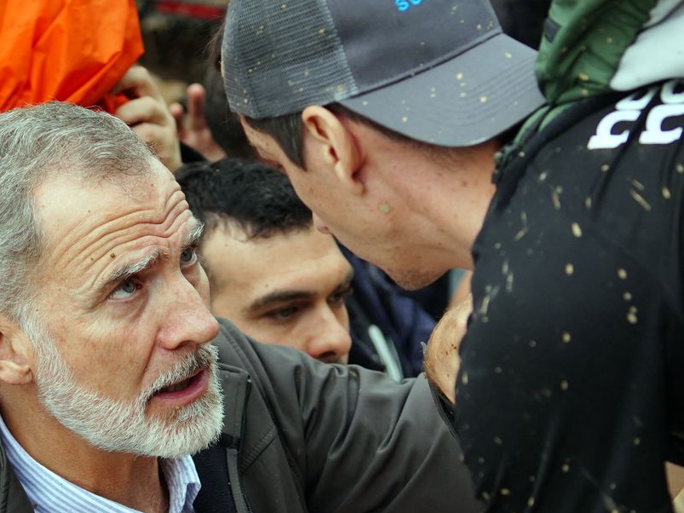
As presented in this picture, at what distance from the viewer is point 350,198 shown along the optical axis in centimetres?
225

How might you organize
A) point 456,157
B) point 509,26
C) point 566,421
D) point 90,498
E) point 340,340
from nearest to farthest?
point 566,421 → point 456,157 → point 90,498 → point 340,340 → point 509,26

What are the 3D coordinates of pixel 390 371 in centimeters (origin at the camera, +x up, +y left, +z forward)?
(-29, -12, 394)

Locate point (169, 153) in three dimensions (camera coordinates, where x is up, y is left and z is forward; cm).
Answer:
(25, 42, 383)

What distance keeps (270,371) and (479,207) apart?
0.99 m

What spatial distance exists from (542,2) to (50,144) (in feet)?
10.0

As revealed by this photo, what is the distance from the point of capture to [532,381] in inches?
69.1

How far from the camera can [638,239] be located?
1736 millimetres

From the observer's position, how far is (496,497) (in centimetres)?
185

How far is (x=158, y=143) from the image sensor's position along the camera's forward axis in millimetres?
3746

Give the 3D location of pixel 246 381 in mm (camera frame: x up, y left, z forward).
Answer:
(-235, 179, 2924)

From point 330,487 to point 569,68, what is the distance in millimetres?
1345

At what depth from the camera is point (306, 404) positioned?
9.92ft

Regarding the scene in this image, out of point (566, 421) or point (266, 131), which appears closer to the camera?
point (566, 421)

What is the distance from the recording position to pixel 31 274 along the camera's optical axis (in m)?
2.72

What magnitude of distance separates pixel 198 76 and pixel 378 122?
5031 mm

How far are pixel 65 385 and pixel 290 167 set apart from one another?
0.64 metres

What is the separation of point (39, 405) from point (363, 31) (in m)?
0.99

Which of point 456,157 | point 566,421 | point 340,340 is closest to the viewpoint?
point 566,421

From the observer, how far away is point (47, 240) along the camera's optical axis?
2.71m

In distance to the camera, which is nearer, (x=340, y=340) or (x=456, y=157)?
(x=456, y=157)

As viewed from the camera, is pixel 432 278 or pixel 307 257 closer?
pixel 432 278

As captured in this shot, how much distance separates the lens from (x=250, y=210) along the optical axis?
3.90 m
